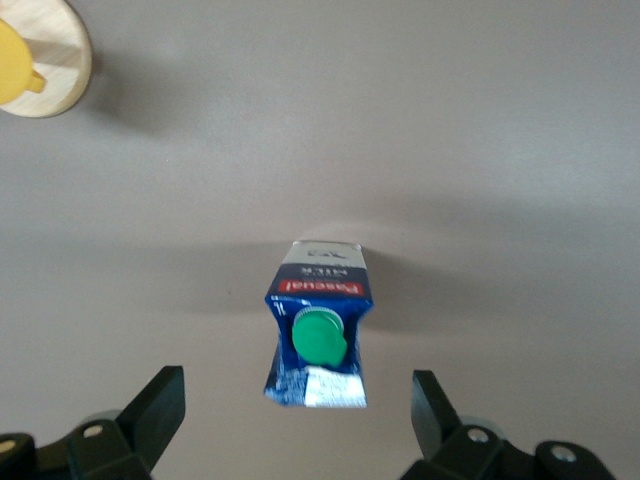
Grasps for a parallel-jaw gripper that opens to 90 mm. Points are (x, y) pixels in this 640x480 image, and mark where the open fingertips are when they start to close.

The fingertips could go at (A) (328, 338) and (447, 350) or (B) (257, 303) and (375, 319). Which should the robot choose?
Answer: B

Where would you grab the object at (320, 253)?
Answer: [[260, 333], [376, 342]]

